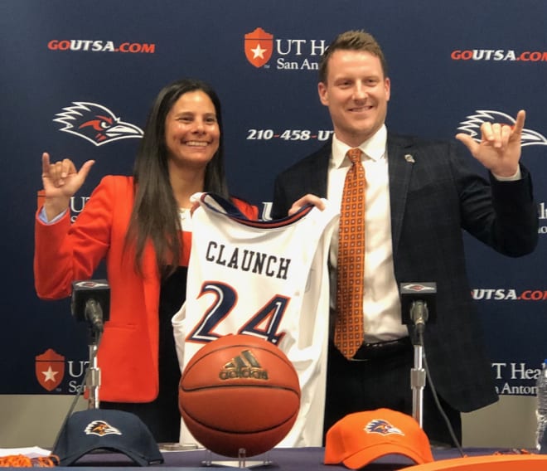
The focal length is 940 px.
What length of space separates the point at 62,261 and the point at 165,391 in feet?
2.06

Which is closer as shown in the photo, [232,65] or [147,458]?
[147,458]

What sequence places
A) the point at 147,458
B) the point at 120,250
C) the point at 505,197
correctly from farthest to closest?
the point at 120,250 > the point at 505,197 > the point at 147,458

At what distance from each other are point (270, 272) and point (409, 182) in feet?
1.93

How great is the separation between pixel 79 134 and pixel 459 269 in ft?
6.13

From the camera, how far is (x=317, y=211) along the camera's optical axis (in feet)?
10.9

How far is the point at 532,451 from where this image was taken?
7.85ft

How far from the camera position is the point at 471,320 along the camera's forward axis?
3.30 meters

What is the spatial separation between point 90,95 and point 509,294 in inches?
82.1

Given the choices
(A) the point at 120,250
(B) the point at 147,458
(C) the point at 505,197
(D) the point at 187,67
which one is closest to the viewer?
(B) the point at 147,458

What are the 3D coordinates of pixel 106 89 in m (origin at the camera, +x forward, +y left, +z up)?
(4.23, 0.75, 0.66)

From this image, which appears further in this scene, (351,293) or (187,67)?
(187,67)

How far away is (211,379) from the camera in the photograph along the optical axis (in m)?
2.05

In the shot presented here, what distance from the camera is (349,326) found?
326 centimetres

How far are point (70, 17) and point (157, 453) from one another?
8.38 feet

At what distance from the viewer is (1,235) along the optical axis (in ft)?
13.9

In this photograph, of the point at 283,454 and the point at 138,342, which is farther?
the point at 138,342

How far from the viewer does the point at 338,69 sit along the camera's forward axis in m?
3.40

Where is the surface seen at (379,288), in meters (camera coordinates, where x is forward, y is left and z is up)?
(3.30, -0.37, -0.19)

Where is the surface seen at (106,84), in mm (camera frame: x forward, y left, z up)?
(4230, 749, 675)

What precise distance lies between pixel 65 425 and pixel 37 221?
1.17 meters

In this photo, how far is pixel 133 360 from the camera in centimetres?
351

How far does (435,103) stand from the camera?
4234 mm
